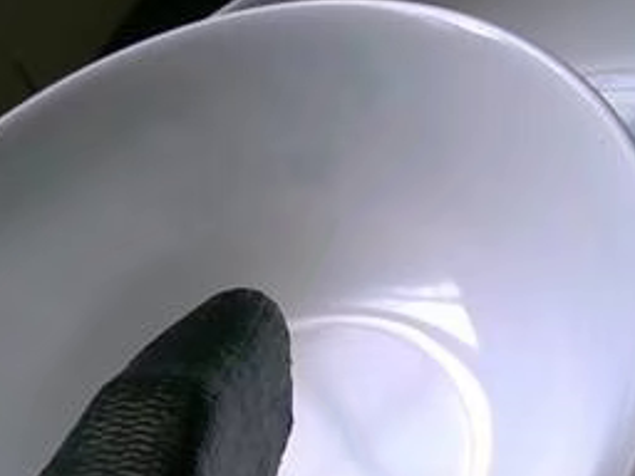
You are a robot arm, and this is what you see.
Prompt: quick q: the white bowl seen at (97, 264) under 0.08 m from the cam?
Response: Nope.

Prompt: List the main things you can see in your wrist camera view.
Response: A white bowl and a dark textured gripper finger

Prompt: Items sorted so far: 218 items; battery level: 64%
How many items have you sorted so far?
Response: I have sorted 218 items so far.

Prompt: From the viewpoint of this shot, is pixel (437, 214) under 0.09 m away?
Response: Nope.

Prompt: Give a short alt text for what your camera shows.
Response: Dark gripper fingertip over an empty white bowl

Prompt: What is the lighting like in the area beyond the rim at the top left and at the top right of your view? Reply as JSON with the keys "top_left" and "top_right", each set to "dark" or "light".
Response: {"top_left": "dark", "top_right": "light"}

